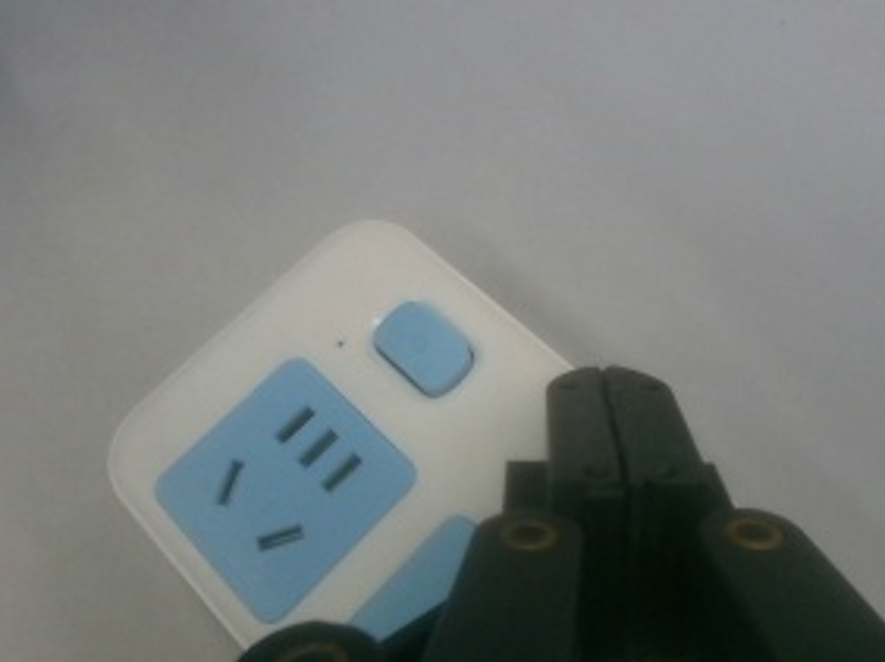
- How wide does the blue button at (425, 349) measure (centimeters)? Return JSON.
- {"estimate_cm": 1.2}
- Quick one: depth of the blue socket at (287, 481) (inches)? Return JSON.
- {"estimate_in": 4.5}
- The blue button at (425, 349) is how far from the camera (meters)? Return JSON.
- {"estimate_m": 0.121}
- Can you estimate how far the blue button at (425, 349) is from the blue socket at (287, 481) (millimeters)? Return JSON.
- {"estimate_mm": 32}
